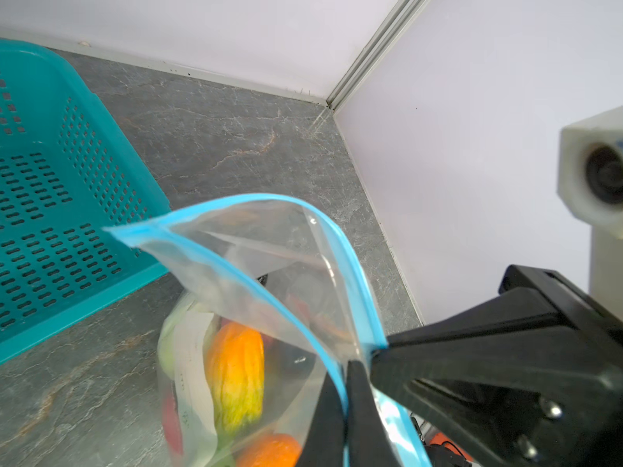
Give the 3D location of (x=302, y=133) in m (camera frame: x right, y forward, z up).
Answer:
(-0.019, 0.643, 0.229)

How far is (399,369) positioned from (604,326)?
82 mm

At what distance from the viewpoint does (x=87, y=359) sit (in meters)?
0.314

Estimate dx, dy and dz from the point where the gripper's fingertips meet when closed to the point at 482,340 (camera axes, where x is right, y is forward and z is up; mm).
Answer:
(57, 2, 10)

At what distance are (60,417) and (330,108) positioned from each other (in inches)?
30.60

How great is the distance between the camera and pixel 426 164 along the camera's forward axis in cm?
60.5

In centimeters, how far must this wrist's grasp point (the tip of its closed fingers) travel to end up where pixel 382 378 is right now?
2.5

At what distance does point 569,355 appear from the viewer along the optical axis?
8.0 centimetres

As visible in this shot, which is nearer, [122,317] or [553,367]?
[553,367]

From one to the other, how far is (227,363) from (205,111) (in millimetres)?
455

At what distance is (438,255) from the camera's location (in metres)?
0.614

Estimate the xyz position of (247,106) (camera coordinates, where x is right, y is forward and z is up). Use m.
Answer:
(-0.134, 0.575, 0.254)

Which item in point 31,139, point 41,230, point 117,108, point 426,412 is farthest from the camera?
point 117,108

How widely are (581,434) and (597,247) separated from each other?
0.226 ft

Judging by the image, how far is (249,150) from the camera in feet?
1.753

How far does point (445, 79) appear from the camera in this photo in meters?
0.548

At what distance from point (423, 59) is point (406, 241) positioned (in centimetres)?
40.7

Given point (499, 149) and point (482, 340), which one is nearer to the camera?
point (482, 340)

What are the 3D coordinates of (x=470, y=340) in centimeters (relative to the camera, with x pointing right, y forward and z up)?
(6.4, 9.8, -4.0)

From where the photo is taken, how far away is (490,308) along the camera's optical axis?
0.109 m

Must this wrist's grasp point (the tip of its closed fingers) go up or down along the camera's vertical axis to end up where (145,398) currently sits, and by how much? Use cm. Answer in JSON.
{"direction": "down", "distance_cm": 12.6}

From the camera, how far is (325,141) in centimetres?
67.9

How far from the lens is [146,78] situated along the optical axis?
0.474 m

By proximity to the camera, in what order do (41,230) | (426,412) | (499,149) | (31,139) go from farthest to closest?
(499,149) > (31,139) > (41,230) > (426,412)

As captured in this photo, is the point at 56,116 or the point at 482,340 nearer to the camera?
the point at 482,340

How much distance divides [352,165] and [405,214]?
187 mm

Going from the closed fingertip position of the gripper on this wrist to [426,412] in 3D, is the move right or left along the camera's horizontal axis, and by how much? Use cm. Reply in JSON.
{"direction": "right", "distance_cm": 3.8}
